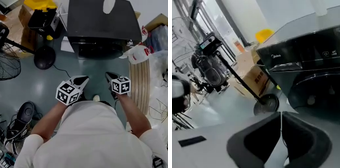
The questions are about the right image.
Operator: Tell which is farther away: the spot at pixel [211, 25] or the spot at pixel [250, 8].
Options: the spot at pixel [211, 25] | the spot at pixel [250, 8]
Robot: the spot at pixel [211, 25]
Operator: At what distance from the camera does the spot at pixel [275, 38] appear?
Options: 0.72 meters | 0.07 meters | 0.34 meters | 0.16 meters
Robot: 0.34 meters
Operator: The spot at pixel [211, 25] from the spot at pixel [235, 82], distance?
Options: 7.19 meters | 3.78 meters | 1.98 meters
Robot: 1.98 meters
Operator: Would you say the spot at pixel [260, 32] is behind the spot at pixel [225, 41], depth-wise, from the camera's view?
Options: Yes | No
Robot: No
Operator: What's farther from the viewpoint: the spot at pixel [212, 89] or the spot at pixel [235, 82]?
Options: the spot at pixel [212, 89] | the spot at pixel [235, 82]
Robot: the spot at pixel [212, 89]
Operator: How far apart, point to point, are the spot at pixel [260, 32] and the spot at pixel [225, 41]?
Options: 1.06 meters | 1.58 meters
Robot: 1.58 meters
